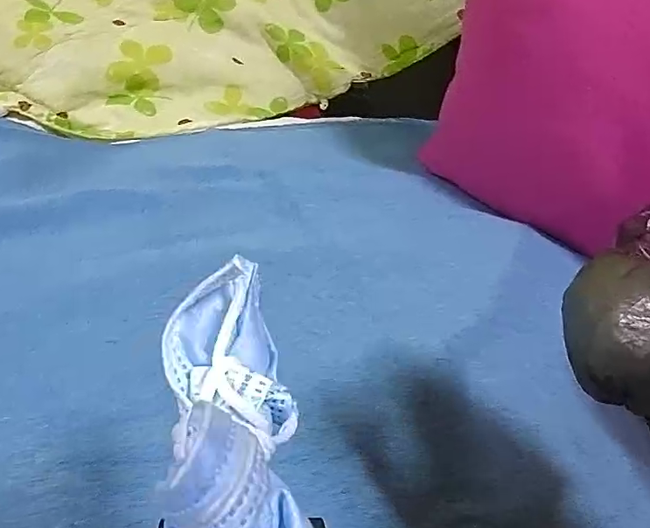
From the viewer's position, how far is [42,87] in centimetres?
66.6

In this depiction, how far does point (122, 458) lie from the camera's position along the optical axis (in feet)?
0.800

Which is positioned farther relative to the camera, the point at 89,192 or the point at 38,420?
the point at 89,192

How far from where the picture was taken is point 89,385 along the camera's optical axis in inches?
11.11

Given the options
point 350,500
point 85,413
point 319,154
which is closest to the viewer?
point 350,500

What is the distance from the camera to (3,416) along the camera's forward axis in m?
0.256

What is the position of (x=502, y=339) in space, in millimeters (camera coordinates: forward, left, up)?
(347, -121, -46)

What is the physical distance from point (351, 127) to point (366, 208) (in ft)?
0.911

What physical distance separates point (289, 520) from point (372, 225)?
14.71 inches

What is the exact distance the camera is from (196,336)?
4.39 inches

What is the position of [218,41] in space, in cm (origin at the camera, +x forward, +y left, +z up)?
(79.1, 15.1, 36.0)

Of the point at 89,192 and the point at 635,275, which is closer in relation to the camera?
the point at 635,275

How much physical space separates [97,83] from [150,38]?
0.114 meters

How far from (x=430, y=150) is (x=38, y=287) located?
1.382 feet

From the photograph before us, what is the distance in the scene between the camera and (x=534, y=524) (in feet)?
0.760

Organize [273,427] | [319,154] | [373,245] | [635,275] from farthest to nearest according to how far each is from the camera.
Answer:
[319,154] > [373,245] > [635,275] > [273,427]

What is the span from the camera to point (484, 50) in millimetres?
472

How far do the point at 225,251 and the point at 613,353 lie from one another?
0.313m

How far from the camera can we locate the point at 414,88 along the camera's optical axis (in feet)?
2.748

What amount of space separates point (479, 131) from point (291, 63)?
1.394 ft

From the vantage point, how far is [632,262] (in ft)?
0.477

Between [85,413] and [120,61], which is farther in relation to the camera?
[120,61]

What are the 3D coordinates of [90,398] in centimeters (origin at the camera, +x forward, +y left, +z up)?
(27.4, 13.1, -7.2)
